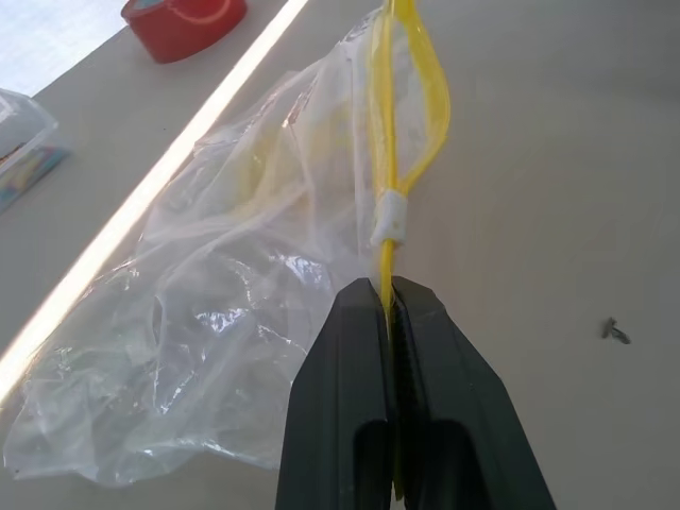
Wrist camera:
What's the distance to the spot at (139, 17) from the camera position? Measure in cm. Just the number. 38
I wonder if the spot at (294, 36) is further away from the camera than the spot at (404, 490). Yes.
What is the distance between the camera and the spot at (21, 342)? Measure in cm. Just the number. 22
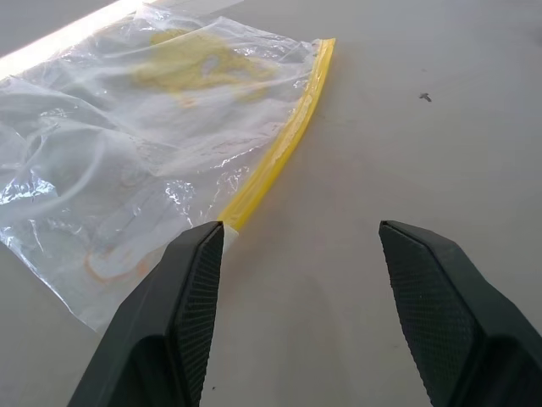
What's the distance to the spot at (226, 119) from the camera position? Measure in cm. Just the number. 19
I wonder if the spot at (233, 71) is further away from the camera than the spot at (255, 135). Yes.
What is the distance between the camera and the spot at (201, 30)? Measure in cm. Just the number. 25
